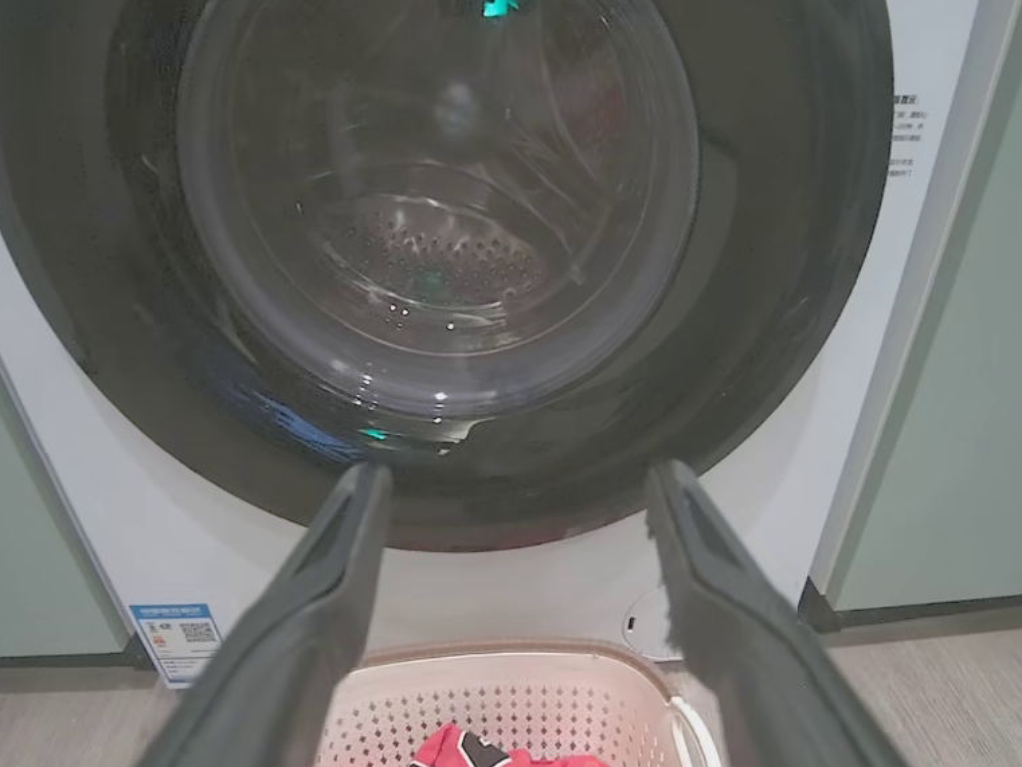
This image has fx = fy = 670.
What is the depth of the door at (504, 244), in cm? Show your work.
True size ~ 48.1 cm
Endpoints: (7, 244), (868, 244)
Size in pixels = 868 - 7 = 861 px
Depth = focal length * true size / size in pixels = 670 * 48.1 / 861 = 37.4 cm
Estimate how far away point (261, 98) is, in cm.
38.1
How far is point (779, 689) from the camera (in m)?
0.070
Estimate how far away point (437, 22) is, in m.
0.365
